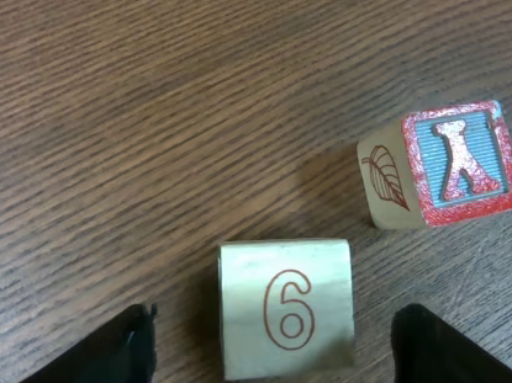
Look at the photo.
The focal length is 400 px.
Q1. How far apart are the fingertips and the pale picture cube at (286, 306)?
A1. Approximately 0.3 inches.

